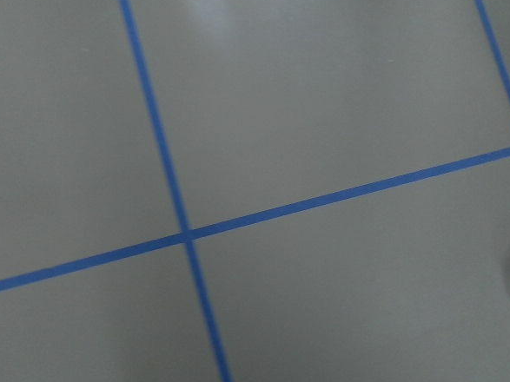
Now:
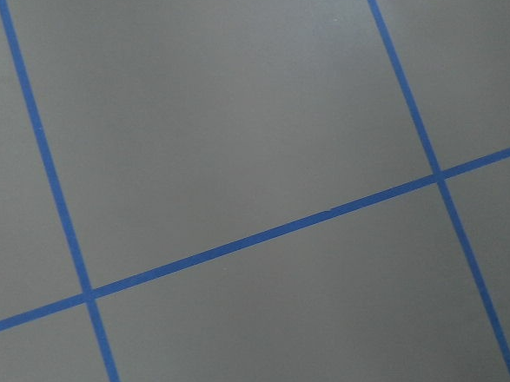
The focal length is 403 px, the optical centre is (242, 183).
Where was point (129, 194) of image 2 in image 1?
out of view
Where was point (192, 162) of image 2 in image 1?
out of view
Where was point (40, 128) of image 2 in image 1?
out of view
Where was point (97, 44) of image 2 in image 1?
out of view
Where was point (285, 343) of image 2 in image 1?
out of view
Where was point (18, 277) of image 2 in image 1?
out of view
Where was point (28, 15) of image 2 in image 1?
out of view
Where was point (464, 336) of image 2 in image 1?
out of view
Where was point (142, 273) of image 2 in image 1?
out of view
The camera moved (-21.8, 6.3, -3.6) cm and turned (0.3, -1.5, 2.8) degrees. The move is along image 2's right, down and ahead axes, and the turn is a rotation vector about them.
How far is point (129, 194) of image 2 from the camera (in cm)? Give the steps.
In image 1: out of view, so can't triangulate
Depth by eye ≈ 43.2 cm
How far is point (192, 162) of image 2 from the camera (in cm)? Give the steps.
In image 1: out of view, so can't triangulate
Depth by eye ≈ 44.0 cm
